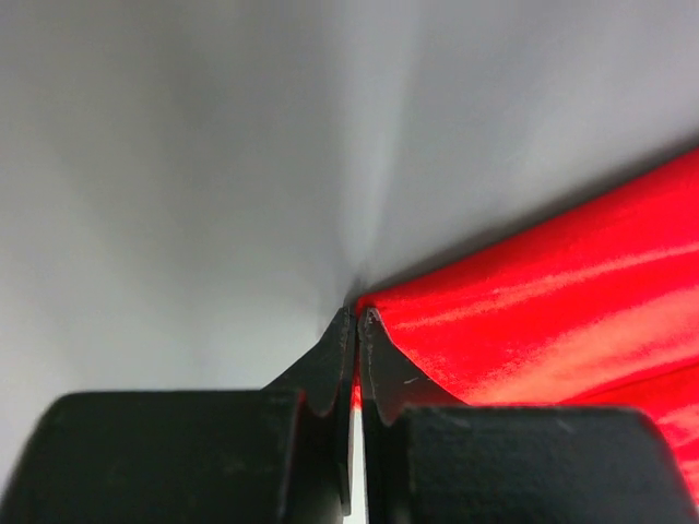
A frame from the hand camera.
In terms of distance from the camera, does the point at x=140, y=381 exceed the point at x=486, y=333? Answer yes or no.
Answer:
Yes.
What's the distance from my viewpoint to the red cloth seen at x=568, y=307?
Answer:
About 13.6 cm.
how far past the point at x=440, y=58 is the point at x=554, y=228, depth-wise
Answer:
About 2.5 cm.
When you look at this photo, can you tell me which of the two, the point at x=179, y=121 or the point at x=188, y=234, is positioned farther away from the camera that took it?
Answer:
The point at x=188, y=234.
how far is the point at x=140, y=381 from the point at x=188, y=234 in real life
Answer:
About 8.9 cm.
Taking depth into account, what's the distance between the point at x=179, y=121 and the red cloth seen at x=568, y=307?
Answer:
About 12.8 cm.
